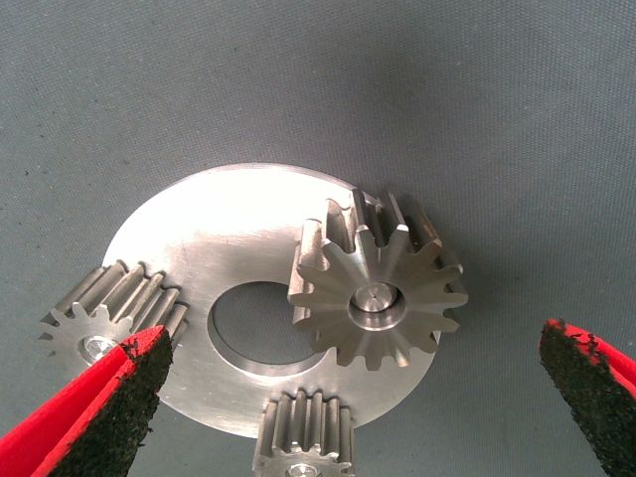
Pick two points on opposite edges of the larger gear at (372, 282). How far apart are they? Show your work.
True size ≈ 4.6 cm
Endpoints: (304, 329), (439, 238)
Size in the image = √((439 - 304)² + (329 - 238)²) = 163 px
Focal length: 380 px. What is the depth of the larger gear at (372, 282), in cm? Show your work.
Distance = focal length · true size / size in the image = 380 · 4.6 / 163 = 10.7 cm
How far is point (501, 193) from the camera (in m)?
0.133
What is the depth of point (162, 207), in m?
0.131
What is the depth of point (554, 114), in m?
0.121
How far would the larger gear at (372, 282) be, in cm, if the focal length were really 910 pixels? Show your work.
Distance = focal length · true size / size in the image = 910 · 4.6 / 163 = 25.7 cm
